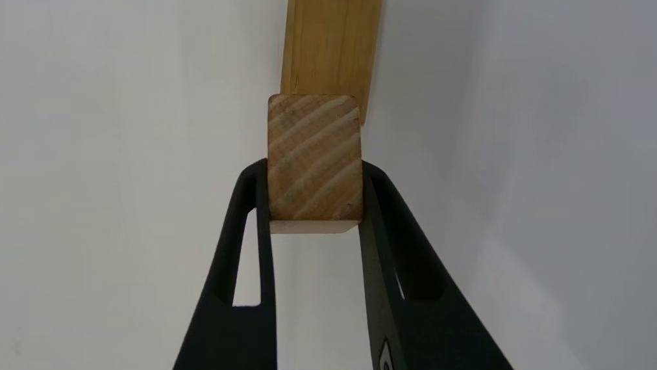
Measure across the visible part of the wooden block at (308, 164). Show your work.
Real size ≈ 2.5 cm
Opposite edges: (267, 164), (361, 164)
Size in pixels = 361 - 267 = 94 px
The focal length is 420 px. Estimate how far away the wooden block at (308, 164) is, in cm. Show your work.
Depth = focal length × real size / size in pixels = 420 × 2.5 / 94 = 11.2 cm
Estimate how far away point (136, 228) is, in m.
0.245
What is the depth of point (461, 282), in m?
0.240
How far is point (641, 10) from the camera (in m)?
0.169
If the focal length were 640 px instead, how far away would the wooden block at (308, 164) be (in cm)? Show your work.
Depth = focal length × real size / size in pixels = 640 × 2.5 / 94 = 17.0 cm
